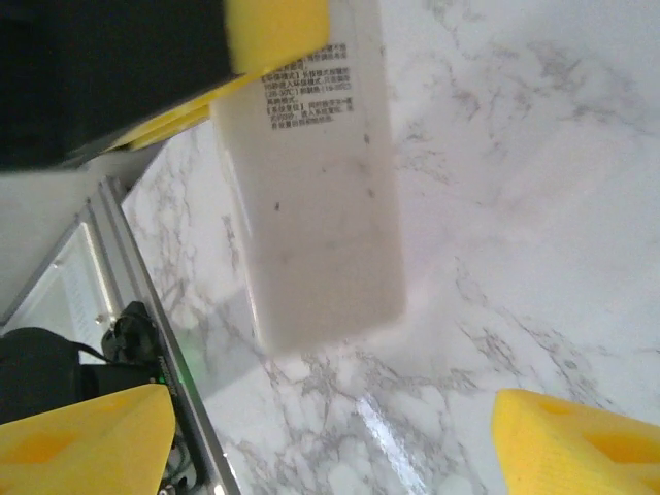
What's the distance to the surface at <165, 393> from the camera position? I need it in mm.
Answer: Estimated at 92 millimetres.
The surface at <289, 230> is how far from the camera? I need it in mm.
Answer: It's 120 millimetres away.
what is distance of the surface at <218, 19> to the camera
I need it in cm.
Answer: About 8.5 centimetres.
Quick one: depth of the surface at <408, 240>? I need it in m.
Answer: Somewhere near 0.280 metres.
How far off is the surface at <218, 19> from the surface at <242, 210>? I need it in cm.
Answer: Roughly 4.9 centimetres.
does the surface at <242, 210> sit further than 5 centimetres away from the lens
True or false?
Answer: true
